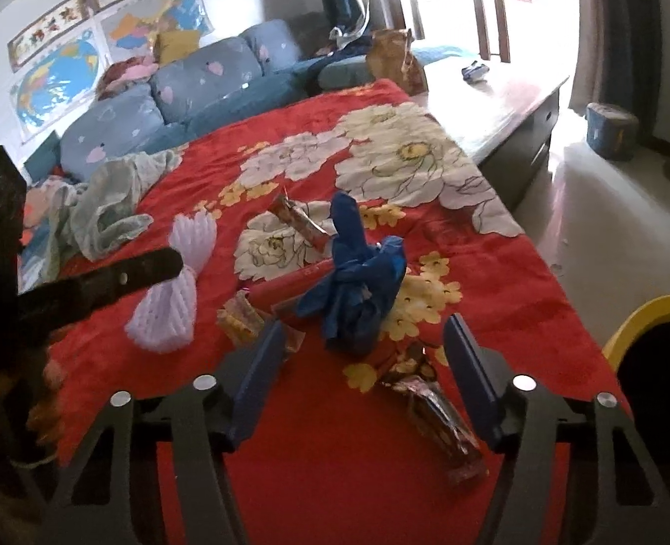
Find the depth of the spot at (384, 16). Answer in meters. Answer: 1.93 metres
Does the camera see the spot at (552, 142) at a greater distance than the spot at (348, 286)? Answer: yes
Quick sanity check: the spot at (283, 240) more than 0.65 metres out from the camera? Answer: no
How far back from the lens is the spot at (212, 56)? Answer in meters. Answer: 1.97 metres
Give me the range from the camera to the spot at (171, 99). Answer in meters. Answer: 1.91 metres
